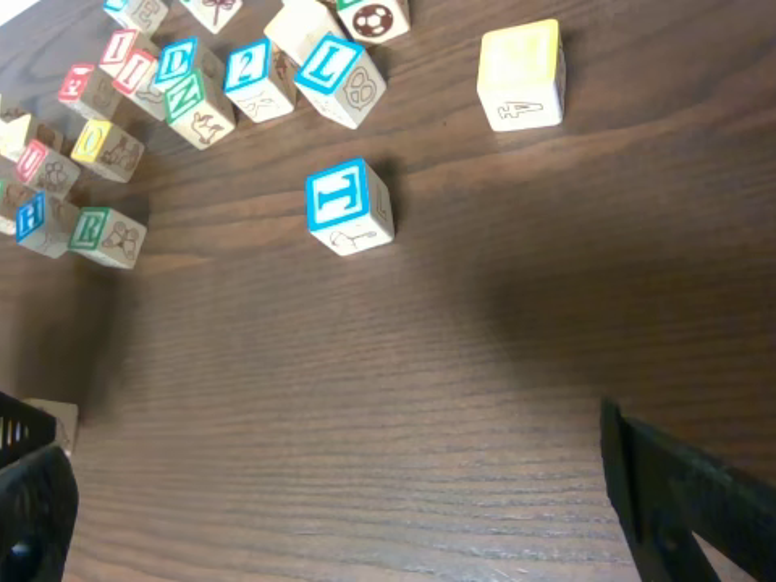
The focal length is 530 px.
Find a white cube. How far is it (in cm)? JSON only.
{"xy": [259, 67], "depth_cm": 28.8}
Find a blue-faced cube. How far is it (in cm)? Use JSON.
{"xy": [346, 191], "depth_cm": 23.2}
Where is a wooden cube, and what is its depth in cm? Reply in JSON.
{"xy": [521, 80], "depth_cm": 20.8}
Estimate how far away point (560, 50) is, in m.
0.21
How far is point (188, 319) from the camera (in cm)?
29.7
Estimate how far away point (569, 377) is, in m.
0.19
